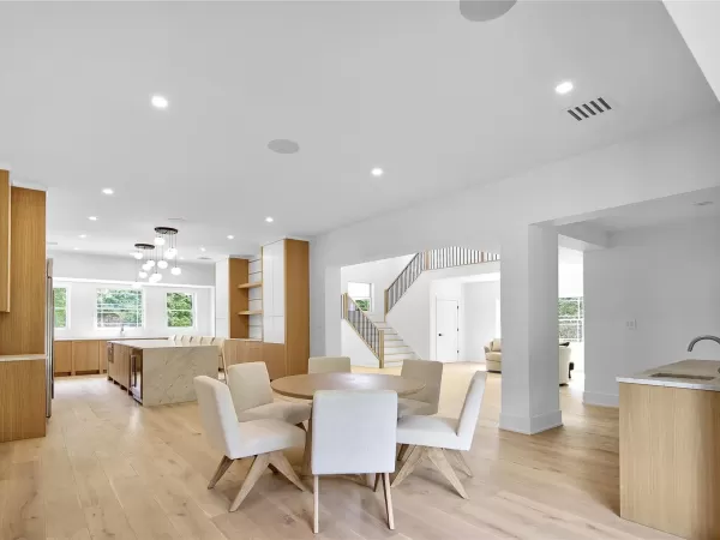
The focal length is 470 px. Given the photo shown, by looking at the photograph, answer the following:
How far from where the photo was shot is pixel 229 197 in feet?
18.8

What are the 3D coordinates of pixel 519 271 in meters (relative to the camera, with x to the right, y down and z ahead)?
(1.67, 0.02, 4.96)

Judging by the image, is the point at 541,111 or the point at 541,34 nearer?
the point at 541,34

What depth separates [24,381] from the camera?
455cm

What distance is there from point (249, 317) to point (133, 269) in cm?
300

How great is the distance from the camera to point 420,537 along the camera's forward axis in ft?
8.43

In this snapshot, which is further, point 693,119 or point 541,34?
point 693,119

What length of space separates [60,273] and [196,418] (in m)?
6.71

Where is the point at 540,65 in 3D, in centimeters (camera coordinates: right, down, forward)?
(107, -122, 282)

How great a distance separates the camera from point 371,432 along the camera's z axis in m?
2.65

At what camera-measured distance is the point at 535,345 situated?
4908mm

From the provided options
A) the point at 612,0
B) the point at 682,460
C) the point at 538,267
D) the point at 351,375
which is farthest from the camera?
the point at 538,267

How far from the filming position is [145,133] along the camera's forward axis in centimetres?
374

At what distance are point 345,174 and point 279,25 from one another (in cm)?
255

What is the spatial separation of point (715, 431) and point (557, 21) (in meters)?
2.33

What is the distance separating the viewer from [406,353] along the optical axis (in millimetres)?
12438

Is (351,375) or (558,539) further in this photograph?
(351,375)

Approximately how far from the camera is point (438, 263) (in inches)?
496

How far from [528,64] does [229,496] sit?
3.34 m

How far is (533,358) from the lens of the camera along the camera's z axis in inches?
192

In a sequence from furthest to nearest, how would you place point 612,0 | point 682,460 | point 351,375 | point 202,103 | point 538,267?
1. point 538,267
2. point 351,375
3. point 202,103
4. point 682,460
5. point 612,0

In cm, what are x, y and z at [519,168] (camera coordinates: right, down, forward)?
(159, -101, 472)

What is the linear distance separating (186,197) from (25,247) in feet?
5.82
